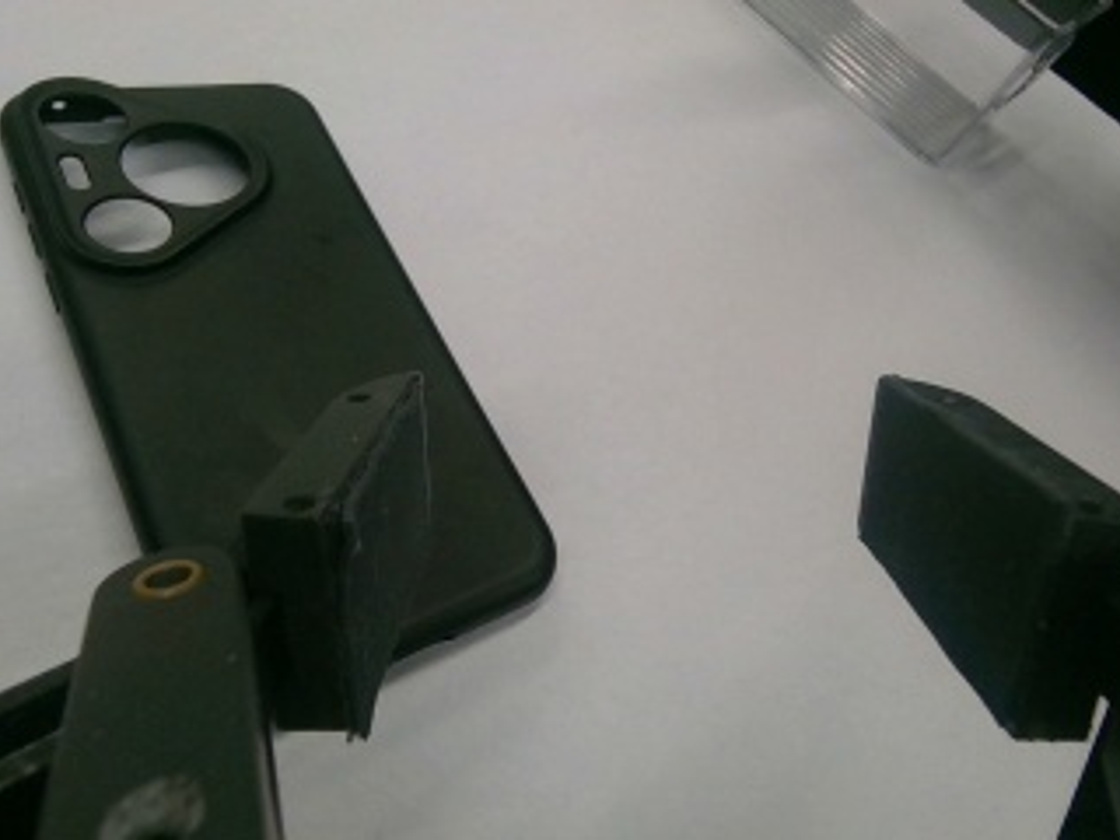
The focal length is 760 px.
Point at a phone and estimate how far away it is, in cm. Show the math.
Position in the image: (239, 302)
Endpoints: (106, 442), (405, 274)
Size in pixels = sqrt((405 - 106)**2 + (442 - 274)**2) = 343 px
Real size ~ 7.9 cm
Distance = focal length * real size / size in pixels = 760 * 7.9 / 343 = 17.5 cm
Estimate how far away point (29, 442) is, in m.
0.152
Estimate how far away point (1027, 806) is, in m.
0.194
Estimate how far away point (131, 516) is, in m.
0.149
